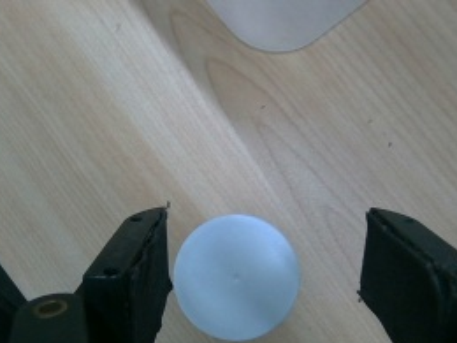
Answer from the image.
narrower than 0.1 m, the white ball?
Yes
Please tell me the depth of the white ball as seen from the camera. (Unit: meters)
0.121
